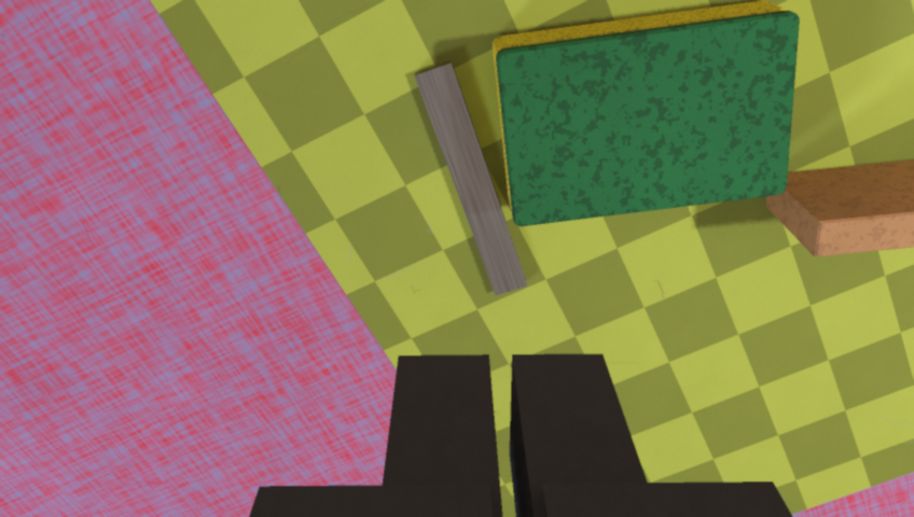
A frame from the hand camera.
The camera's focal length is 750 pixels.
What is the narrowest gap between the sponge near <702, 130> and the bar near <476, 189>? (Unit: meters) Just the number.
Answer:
0.004
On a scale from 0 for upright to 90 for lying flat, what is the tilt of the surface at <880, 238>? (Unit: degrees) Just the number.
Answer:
90
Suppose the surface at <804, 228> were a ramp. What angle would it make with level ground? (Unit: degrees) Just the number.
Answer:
90
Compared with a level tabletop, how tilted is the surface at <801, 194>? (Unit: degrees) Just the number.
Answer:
90
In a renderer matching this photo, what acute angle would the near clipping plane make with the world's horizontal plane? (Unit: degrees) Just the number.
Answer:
27
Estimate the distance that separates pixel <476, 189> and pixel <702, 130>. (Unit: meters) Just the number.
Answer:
0.088
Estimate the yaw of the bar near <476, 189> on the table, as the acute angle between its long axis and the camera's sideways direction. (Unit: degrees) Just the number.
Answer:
71
